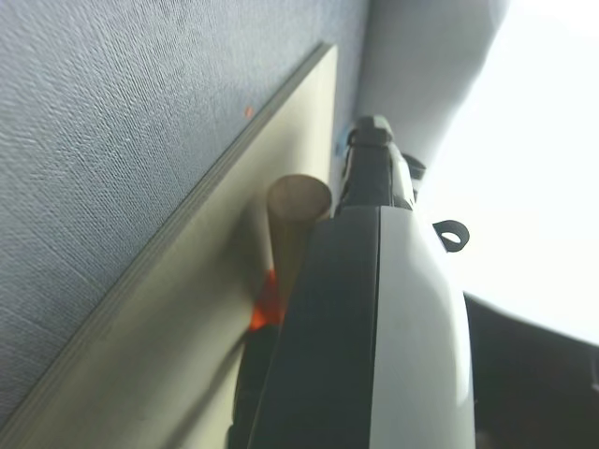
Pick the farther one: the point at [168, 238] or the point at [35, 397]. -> The point at [168, 238]
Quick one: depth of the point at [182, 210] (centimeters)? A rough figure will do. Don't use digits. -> Nine centimetres
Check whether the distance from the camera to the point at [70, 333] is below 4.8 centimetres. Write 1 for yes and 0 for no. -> 0
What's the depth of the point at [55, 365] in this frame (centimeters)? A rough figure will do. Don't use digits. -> Seven centimetres
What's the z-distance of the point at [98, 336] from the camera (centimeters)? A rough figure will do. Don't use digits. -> Seven centimetres
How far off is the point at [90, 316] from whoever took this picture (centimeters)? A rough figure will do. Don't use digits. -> Seven centimetres
